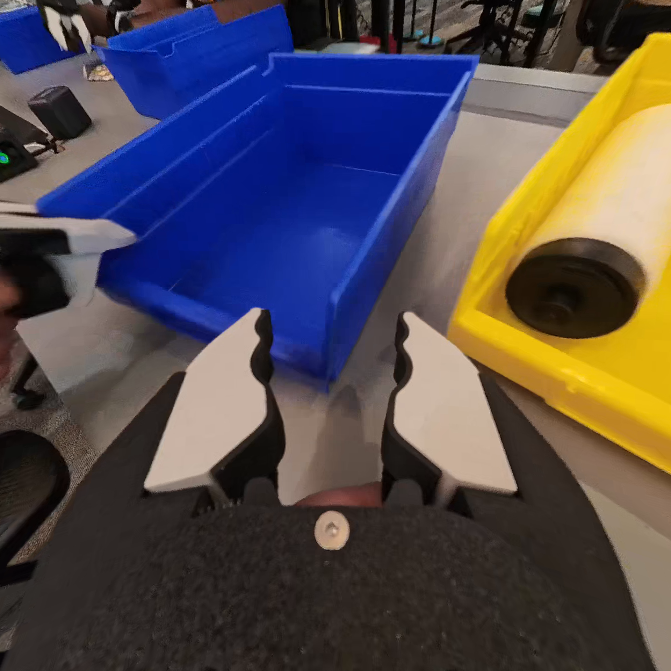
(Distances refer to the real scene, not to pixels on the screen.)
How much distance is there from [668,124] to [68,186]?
0.42 m

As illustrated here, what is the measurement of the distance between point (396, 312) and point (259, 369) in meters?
0.16

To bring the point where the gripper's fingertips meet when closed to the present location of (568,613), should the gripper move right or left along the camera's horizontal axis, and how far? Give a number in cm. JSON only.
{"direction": "right", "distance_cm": 3.4}

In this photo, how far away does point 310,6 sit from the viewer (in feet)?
2.92

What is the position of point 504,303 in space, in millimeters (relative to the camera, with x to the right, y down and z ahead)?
(130, -25, 218)

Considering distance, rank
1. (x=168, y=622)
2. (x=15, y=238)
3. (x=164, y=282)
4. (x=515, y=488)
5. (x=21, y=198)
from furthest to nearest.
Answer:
(x=21, y=198)
(x=164, y=282)
(x=15, y=238)
(x=515, y=488)
(x=168, y=622)

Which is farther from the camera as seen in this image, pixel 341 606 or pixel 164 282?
pixel 164 282

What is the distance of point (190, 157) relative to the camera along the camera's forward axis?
9.81 inches

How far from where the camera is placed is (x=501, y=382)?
189 mm

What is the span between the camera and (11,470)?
16.8 cm

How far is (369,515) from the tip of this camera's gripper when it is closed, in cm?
10.2

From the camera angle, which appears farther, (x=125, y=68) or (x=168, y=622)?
(x=125, y=68)

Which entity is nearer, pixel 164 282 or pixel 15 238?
pixel 15 238

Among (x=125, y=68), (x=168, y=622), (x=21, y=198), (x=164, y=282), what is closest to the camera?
(x=168, y=622)

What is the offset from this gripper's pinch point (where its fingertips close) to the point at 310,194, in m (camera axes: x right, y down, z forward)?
(-0.028, -0.152, 0.183)

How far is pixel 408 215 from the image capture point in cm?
20.9

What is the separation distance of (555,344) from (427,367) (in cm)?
16.4

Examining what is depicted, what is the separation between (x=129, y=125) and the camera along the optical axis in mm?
540

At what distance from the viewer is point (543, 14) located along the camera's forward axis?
5.469 ft

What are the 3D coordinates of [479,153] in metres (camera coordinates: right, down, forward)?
(0.175, -0.221, 0.342)

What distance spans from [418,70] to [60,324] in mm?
397

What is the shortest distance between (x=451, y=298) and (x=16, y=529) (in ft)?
1.01

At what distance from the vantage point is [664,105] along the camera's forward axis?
0.22 meters

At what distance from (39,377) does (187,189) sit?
1.28 m

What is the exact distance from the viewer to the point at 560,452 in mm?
164

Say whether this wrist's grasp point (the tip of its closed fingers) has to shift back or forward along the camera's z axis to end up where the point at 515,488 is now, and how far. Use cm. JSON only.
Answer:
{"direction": "back", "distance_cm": 8.3}

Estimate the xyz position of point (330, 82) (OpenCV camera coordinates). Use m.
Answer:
(-0.005, -0.258, 0.287)
